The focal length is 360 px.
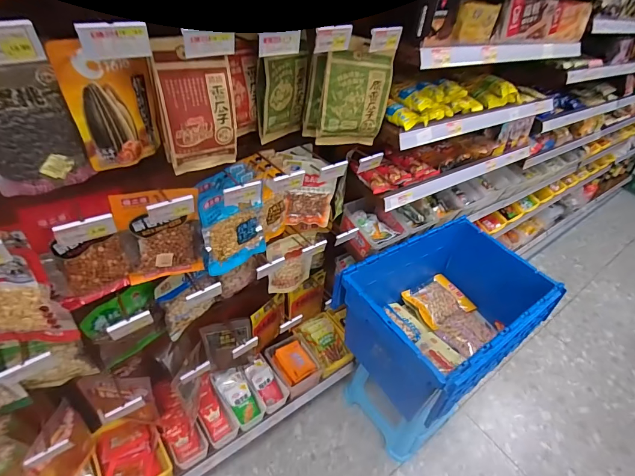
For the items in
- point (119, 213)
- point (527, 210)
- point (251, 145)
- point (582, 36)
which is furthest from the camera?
point (527, 210)

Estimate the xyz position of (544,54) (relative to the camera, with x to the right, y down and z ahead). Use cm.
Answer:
(68.9, -55.4, 102.6)

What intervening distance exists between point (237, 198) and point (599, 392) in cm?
181.5

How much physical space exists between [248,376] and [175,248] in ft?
2.081

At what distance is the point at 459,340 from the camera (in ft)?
3.723

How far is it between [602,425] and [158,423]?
1737 millimetres

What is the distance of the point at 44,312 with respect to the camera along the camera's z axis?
2.193 ft

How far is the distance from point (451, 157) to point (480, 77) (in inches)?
10.28

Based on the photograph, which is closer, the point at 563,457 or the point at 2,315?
the point at 2,315

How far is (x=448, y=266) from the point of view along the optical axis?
1316 millimetres

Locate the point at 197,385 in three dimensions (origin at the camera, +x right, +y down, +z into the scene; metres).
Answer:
(-0.352, 0.441, 1.107)

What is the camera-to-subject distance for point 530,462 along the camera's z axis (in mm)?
1316

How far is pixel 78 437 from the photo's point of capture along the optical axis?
1002 millimetres

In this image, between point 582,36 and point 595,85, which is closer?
point 582,36

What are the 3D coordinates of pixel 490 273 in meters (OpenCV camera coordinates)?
(0.613, 0.126, 1.209)

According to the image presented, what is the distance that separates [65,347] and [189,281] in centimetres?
28.5

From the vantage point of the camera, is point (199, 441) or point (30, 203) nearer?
point (30, 203)

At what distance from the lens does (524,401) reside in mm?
1481

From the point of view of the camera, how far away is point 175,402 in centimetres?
114.8

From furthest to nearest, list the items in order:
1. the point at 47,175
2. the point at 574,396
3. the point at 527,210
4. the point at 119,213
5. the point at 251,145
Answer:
the point at 527,210
the point at 574,396
the point at 251,145
the point at 119,213
the point at 47,175

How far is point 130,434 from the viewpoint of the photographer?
1105 mm

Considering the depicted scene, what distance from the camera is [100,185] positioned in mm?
737

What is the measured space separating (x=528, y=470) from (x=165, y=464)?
1.278m
